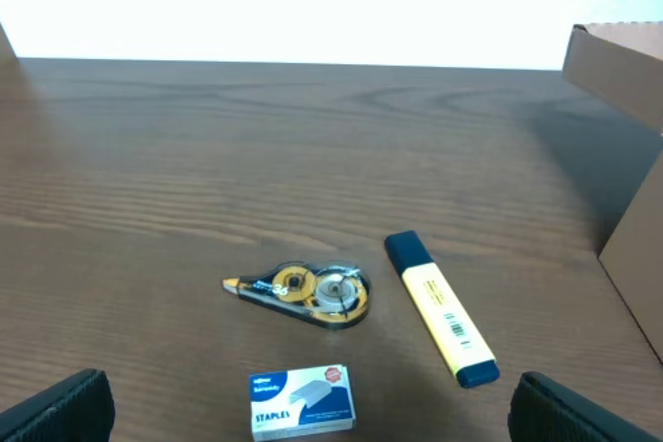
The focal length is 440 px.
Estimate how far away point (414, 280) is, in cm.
28.2
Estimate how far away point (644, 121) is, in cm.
25.4
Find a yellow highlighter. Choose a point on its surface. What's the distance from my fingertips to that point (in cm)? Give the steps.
Where the fingertips would meet: at (303, 396), depth ~ 9.5 cm
Yellow highlighter: at (460, 342), depth ~ 24.6 cm
Ahead = object depth - fingertip depth = 24.6 - 9.5 = 15.1 cm
Right of the fingertips ~ 8.7 cm
Down from the fingertips ~ 2.3 cm
Straight-line distance = sqrt(ahead**2 + right**2 + down**2) = sqrt(15.1**2 + 8.7**2 + 2.3**2) = 17.6 cm
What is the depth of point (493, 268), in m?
0.305
